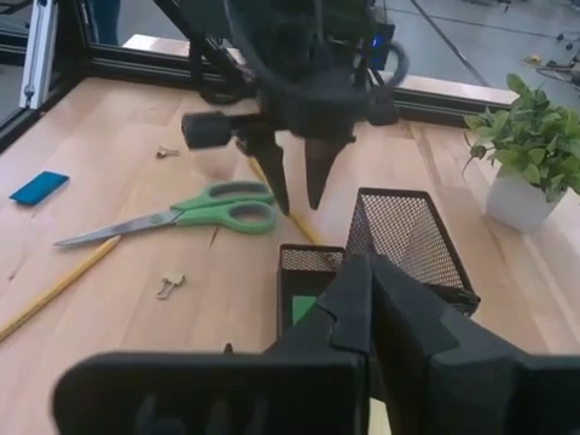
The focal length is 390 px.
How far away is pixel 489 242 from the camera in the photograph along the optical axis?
1.291 feet

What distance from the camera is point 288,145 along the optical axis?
1.622 ft

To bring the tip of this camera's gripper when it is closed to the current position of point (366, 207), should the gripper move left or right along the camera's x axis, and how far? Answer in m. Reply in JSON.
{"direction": "right", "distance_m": 0.035}

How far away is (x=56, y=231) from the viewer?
1.146 ft

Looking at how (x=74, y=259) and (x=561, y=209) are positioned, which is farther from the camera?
(x=561, y=209)

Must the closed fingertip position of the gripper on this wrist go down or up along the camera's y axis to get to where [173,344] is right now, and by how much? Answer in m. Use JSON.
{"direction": "down", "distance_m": 0.070}

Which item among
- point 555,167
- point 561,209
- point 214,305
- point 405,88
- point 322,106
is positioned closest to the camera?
point 322,106

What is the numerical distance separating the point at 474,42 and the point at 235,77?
155.33 inches

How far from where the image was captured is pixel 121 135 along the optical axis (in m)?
0.47

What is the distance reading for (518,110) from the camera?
0.36m

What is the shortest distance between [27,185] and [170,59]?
0.979 feet

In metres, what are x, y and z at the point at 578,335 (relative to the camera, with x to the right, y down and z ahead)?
(0.248, 0.102, 0.313)

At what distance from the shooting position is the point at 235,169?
443mm

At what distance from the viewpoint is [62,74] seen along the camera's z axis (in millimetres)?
548

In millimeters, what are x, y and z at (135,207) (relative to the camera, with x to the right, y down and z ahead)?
(-143, -10, 381)

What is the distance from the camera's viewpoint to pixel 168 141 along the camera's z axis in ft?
1.54

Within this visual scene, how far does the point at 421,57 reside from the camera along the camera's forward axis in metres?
3.18

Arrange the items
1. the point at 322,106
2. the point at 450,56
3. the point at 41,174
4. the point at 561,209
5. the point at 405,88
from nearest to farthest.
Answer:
the point at 322,106, the point at 41,174, the point at 561,209, the point at 405,88, the point at 450,56

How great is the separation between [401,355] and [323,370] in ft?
0.14

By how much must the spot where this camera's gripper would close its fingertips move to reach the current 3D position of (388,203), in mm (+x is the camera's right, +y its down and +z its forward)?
(50, -28, 169)

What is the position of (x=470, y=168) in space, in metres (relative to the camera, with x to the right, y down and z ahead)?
(0.241, -0.065, 0.501)

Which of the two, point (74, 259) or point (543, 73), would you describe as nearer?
point (74, 259)

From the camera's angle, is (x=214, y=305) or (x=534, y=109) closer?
(x=214, y=305)

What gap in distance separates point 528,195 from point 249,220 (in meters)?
0.28

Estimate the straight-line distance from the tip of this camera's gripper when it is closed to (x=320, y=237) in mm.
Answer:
266

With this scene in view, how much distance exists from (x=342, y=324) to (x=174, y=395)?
0.04 m

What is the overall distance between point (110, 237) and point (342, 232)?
0.21 m
